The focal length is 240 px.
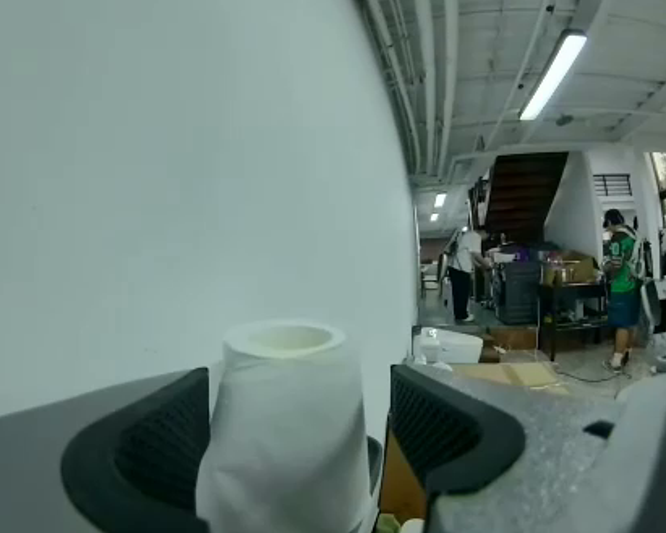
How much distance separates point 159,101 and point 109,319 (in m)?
0.12

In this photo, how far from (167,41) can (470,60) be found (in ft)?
8.66

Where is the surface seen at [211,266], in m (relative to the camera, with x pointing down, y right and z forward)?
(0.001, -0.076, 0.141)

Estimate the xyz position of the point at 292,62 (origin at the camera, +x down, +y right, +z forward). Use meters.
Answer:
(-0.255, -0.044, 0.245)

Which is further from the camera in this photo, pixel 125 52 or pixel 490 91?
pixel 490 91

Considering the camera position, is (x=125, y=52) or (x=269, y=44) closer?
(x=125, y=52)

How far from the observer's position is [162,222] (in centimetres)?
10.8

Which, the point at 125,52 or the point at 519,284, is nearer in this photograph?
the point at 125,52

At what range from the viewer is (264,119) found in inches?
7.67

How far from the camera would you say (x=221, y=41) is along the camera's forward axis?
13.4 cm

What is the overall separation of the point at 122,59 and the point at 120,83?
16mm

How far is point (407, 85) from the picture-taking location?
65.95 inches

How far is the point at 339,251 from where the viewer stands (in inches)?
15.13

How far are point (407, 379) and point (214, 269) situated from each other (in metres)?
0.12

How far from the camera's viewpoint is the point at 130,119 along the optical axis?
84 mm

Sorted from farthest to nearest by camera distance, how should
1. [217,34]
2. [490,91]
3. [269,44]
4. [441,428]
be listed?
[490,91] → [269,44] → [217,34] → [441,428]

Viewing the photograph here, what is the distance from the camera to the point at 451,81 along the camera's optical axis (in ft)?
4.92

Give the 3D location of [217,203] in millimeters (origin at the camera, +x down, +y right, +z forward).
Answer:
(-42, -75, 146)

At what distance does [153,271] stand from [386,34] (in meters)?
1.65

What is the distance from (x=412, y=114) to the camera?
6.426ft

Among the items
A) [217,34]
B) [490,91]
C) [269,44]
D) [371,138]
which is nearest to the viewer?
[217,34]

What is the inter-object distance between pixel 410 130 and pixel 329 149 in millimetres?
2465

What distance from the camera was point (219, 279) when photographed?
14.8cm
